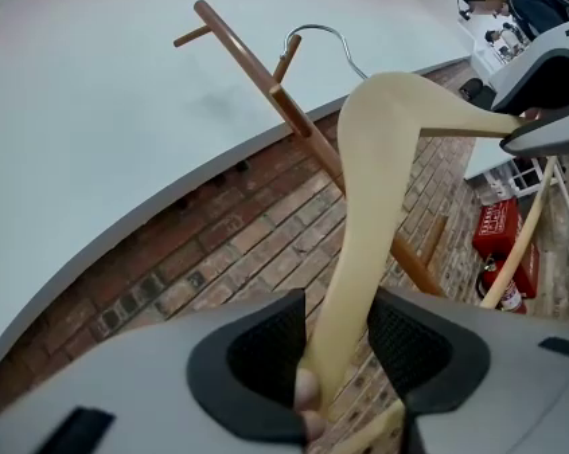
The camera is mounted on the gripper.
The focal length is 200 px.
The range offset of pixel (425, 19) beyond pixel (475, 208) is 17.3 in.
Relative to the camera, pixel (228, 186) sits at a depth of 21.9 in.
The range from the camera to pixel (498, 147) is 28.1 in.
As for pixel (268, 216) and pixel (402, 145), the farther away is pixel (268, 216).
